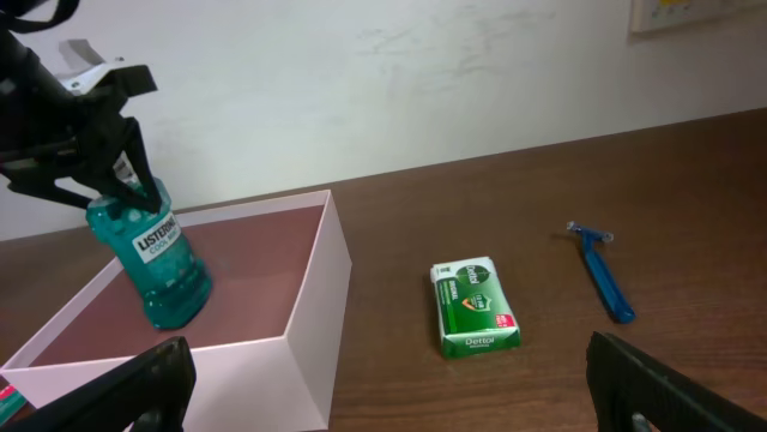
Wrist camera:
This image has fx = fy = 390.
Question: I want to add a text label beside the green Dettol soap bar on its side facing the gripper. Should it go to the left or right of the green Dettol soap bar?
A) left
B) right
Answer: A

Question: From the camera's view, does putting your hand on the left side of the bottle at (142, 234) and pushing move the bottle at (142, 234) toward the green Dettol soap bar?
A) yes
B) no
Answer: A

